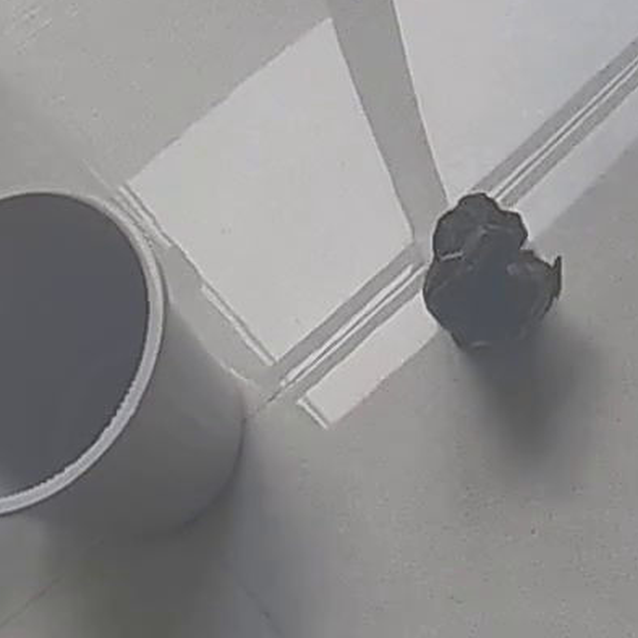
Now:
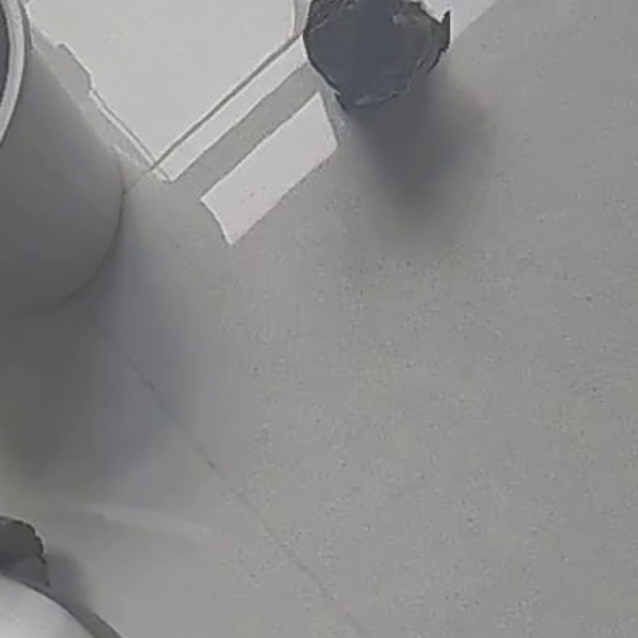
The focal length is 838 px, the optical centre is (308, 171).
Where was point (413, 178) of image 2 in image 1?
[527, 415]
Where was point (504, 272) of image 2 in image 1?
[614, 506]
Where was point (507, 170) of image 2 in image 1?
[616, 404]
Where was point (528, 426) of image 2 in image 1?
out of view
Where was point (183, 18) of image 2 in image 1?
[301, 250]
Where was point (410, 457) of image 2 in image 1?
out of view
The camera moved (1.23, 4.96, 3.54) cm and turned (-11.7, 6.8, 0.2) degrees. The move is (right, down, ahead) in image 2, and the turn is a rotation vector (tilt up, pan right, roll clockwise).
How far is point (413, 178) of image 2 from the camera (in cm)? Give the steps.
Match in image 1: (527, 415)
Lens distortion: too large to triangulate
Estimated depth ≈ 64.7 cm
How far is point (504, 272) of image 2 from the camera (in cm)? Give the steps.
Match in image 1: (614, 506)
Lens distortion: too large to triangulate
Estimated depth ≈ 61.2 cm
